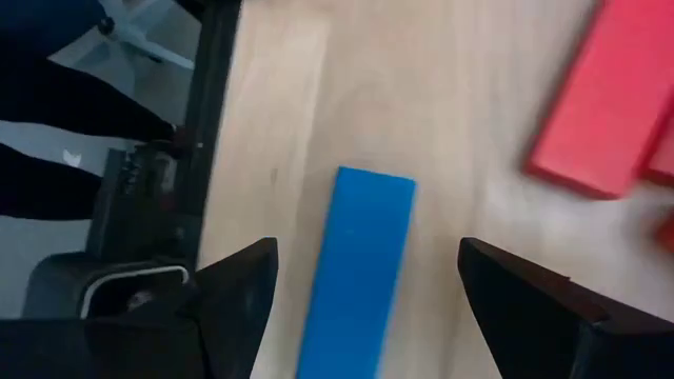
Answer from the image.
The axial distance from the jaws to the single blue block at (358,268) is 0.005 metres.
